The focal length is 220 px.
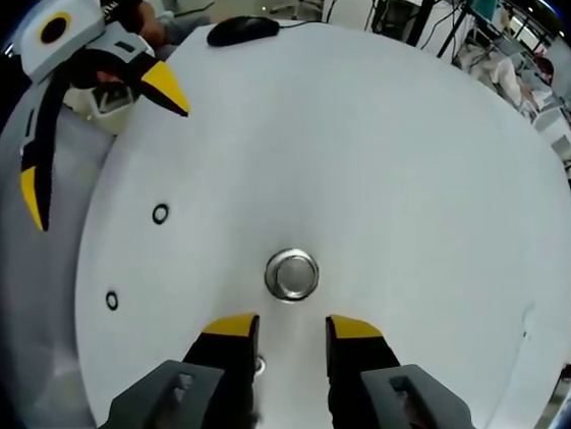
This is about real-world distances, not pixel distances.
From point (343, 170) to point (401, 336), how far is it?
14.6 centimetres

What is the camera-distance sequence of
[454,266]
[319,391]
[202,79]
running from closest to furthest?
[319,391]
[454,266]
[202,79]

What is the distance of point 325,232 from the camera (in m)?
0.16

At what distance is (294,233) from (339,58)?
0.24 metres

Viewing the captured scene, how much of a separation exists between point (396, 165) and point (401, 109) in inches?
3.24

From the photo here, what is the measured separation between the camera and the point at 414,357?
0.419 feet

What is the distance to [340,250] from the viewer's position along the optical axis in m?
0.15

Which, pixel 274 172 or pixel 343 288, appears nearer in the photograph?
pixel 343 288

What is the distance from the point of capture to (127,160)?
7.17 inches

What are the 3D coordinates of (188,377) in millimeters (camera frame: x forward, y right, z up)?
(51, -32, -54)

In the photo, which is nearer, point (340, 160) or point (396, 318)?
point (396, 318)

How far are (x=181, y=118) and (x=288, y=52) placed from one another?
163 mm

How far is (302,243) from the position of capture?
157 millimetres

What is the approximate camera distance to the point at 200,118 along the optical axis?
19.3cm

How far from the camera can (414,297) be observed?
0.470ft

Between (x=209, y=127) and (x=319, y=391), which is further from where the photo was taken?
(x=209, y=127)

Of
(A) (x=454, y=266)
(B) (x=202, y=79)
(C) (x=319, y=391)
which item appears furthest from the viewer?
(B) (x=202, y=79)

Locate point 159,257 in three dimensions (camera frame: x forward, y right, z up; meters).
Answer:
(0.154, -0.104, -0.034)

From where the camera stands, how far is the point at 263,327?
140 mm

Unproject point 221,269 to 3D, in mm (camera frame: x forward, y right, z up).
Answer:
(151, -48, -40)

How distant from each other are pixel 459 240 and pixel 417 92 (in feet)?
0.63

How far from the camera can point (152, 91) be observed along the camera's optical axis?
0.374ft

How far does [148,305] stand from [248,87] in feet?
0.77
